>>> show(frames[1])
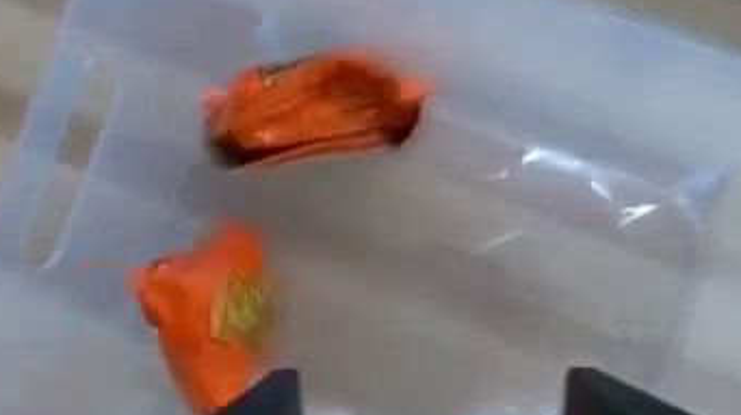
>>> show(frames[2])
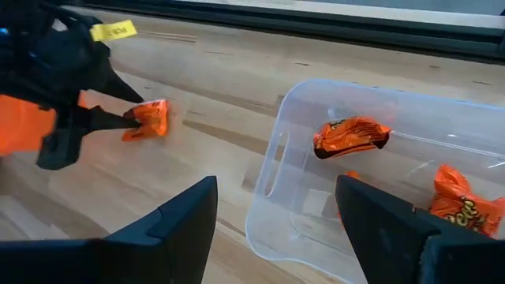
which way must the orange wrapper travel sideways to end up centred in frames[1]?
Right

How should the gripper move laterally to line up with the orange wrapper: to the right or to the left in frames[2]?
Right

